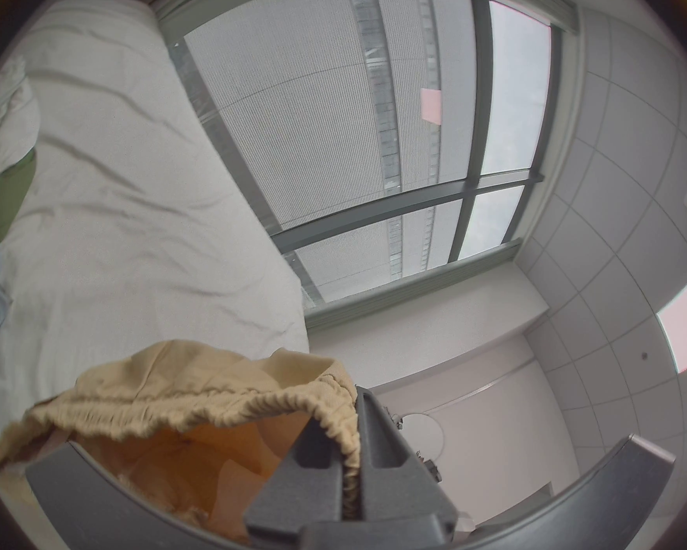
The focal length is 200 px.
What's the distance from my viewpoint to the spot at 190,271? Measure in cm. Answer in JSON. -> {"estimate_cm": 46.8}
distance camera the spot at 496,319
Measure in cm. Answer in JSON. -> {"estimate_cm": 185.6}
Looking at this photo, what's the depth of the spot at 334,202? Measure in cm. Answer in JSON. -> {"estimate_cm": 139.9}
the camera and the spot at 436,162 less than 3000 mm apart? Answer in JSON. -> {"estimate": true}
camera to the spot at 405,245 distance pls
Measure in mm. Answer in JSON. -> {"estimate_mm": 1765}
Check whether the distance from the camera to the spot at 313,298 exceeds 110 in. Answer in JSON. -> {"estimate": false}
